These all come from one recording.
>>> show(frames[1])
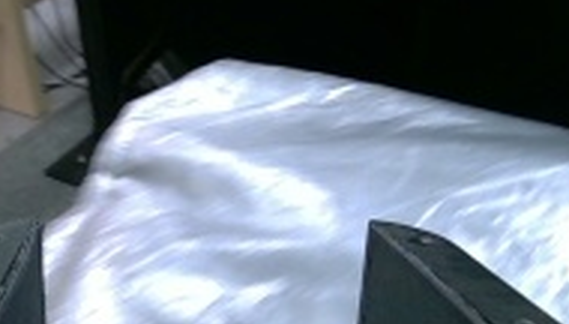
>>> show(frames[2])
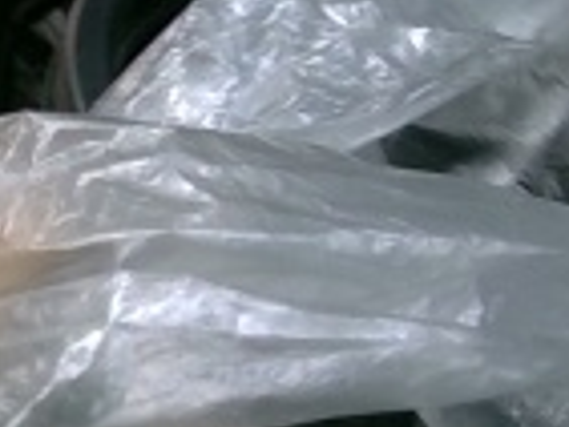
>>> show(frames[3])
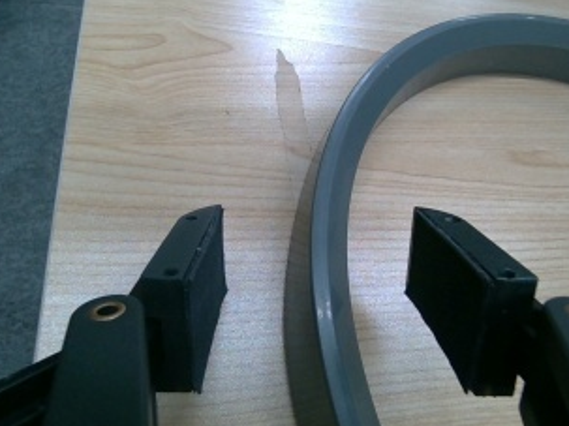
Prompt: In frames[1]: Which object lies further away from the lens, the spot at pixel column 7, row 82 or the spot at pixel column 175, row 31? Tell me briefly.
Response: It would be the spot at pixel column 7, row 82.

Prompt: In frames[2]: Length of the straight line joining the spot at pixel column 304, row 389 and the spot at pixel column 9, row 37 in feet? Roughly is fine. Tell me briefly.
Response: Roughly 6 ft.

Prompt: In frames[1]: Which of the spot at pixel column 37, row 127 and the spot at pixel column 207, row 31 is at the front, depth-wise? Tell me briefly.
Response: the spot at pixel column 207, row 31

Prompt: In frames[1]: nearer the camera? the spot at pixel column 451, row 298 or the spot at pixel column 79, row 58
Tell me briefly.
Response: It's the spot at pixel column 451, row 298.

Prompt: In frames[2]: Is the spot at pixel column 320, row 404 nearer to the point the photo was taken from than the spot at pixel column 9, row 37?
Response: Yes.

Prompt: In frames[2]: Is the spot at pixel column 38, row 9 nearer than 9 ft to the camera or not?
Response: Yes.

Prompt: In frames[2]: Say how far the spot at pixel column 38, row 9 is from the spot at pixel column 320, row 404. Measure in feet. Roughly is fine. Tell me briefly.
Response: Around 6 ft.

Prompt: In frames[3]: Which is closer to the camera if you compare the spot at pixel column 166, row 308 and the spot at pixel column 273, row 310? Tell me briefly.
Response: Going with the spot at pixel column 166, row 308.

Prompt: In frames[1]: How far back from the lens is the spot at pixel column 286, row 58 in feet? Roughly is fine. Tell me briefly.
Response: Its depth is about 5 ft.

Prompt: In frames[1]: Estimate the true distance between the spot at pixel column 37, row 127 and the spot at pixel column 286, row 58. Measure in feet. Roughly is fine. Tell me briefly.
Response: About 3 ft, straight-line.

